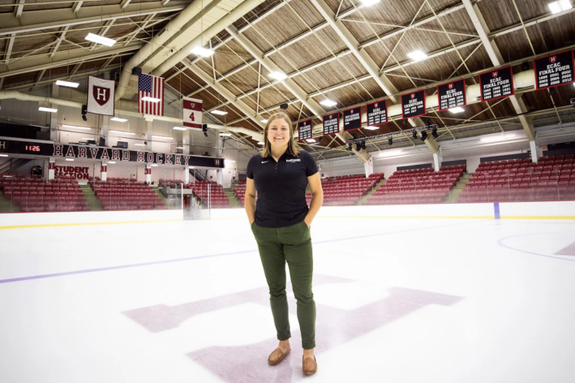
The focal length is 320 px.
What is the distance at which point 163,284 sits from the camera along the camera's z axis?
3891 millimetres

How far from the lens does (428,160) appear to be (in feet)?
86.9

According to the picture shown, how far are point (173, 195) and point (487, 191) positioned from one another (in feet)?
57.1

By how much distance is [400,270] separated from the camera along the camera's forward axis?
4.38 metres

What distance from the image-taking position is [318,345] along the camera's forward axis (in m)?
2.14

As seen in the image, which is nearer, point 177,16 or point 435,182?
point 177,16

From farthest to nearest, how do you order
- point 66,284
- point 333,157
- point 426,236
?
1. point 333,157
2. point 426,236
3. point 66,284

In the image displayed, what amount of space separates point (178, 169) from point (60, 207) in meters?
17.2

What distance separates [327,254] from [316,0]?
43.5 ft

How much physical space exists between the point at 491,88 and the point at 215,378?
17.6 m

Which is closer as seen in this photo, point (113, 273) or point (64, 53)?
point (113, 273)

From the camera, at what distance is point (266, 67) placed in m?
20.6

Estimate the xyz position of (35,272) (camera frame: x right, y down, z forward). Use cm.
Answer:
(-362, 116, 461)

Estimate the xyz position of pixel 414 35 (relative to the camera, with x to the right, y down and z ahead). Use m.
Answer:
(6.28, -7.71, 15.88)

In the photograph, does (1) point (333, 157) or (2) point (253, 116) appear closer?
(2) point (253, 116)

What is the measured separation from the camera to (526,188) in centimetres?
1435

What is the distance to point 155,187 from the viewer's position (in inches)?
879

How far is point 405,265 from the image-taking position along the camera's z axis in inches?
185

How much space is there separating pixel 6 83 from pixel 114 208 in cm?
1382

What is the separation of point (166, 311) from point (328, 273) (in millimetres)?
2179

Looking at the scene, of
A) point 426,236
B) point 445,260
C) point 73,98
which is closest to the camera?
point 445,260

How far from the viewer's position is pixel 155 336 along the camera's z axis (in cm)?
230

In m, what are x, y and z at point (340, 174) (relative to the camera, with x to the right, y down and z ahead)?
(5.29, -1.75, 32.33)
